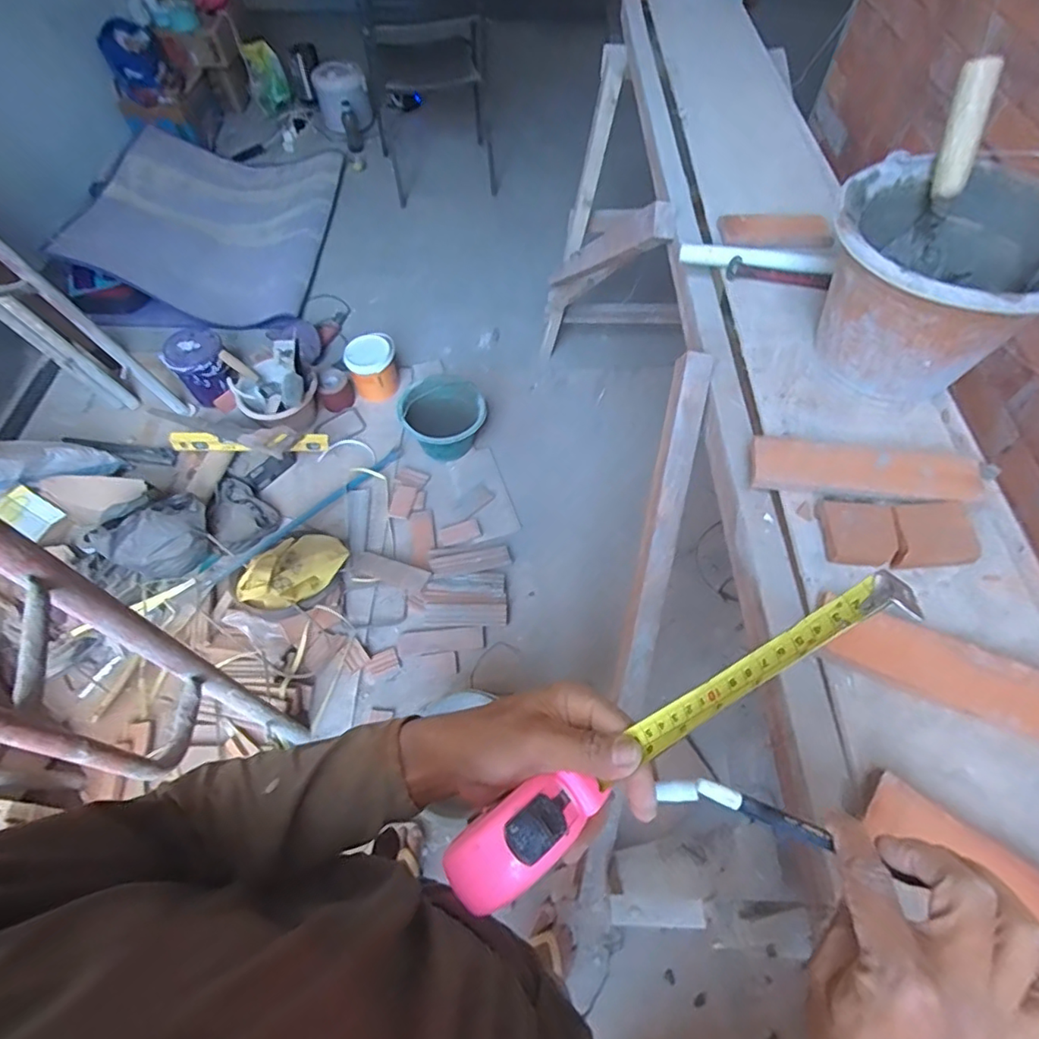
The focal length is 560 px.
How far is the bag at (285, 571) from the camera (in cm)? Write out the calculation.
Opposite edges: (239, 602), (342, 542)
True span: about 30.6 cm
Span in pixels = sqrt((342 - 239)^2 + (602 - 542)^2) = 119 px
Depth = focal length * true span / span in pixels = 560 * 30.6 / 119 = 144.0 cm
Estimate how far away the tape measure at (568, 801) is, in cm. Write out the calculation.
Opposite edges: (452, 892), (920, 611)
True span: about 27.4 cm
Span in pixels = sqrt((920 - 452)^2 + (892 - 611)^2) = 546 px
Depth = focal length * true span / span in pixels = 560 * 27.4 / 546 = 28.1 cm
